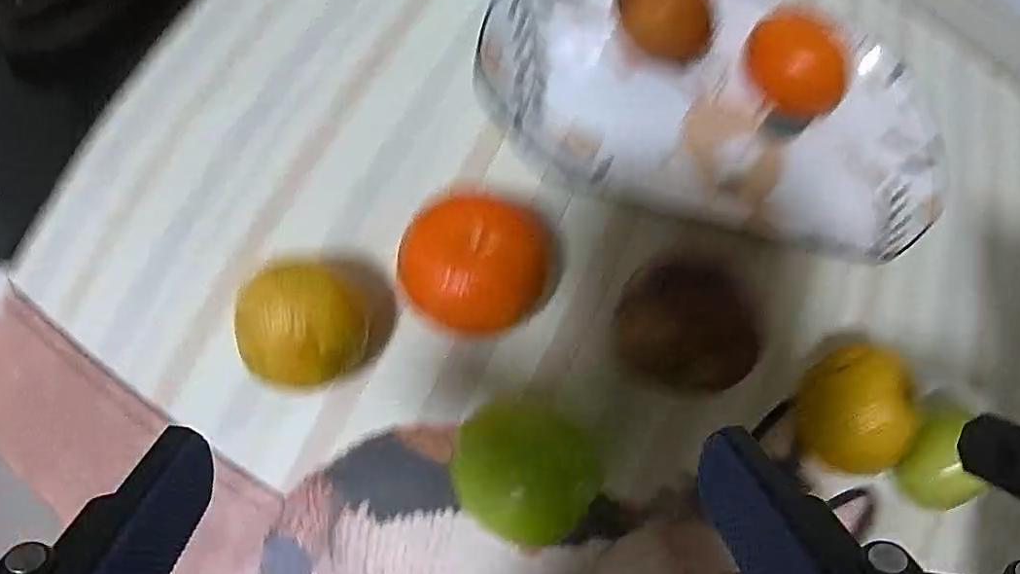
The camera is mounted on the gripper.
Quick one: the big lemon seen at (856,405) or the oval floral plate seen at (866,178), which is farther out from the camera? The oval floral plate is more distant.
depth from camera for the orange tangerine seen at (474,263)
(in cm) Roughly 23.6 cm from the viewpoint.
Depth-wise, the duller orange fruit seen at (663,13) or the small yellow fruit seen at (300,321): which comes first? The nearer one is the small yellow fruit.
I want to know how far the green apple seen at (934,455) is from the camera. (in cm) Looks like 20.4 cm.
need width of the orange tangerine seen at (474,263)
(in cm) 6.8 cm
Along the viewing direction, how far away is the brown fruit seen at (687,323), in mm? Maybe 214 mm.
